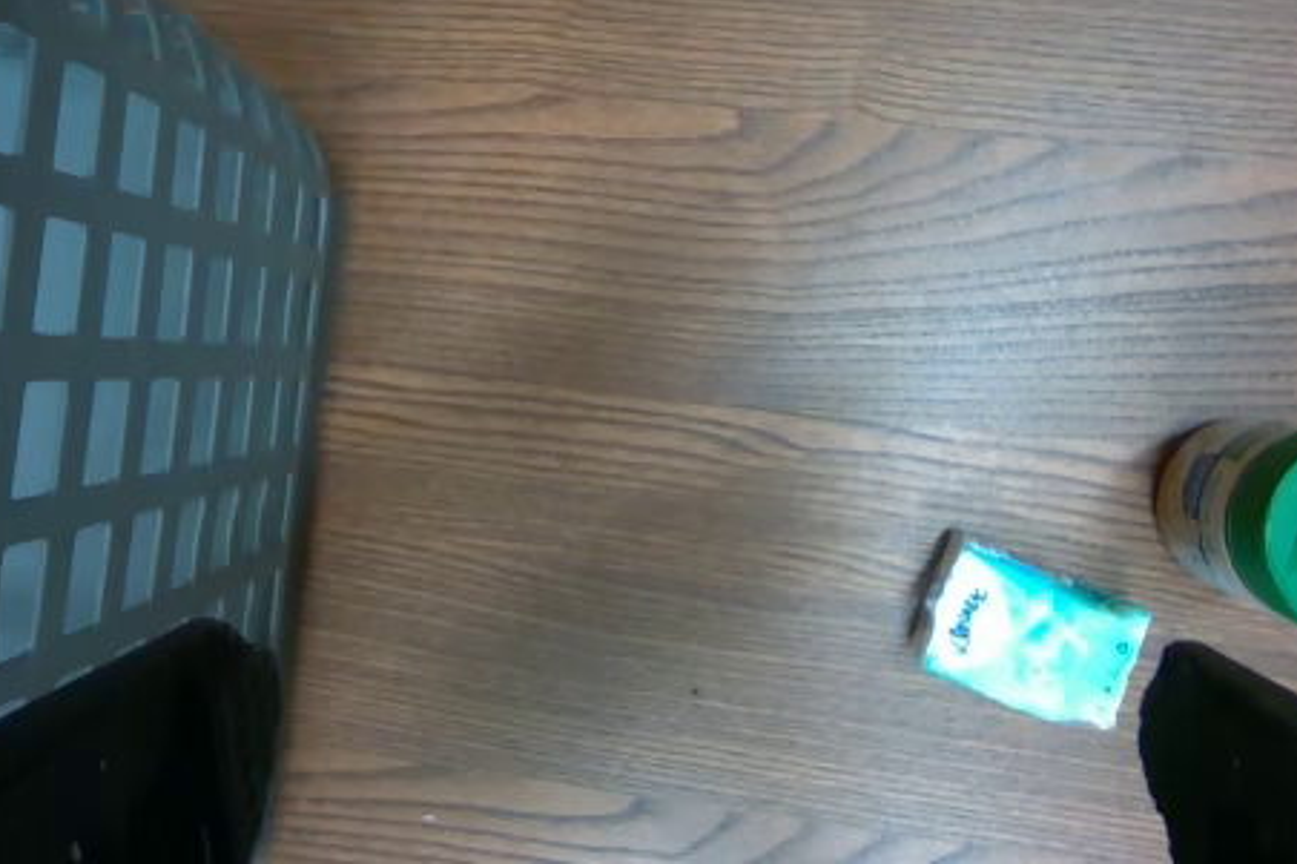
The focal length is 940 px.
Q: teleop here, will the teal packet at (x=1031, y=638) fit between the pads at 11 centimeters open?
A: yes
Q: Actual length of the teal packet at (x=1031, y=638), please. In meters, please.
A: 0.077 meters
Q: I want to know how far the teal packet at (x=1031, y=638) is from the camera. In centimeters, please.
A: 34.3 centimeters
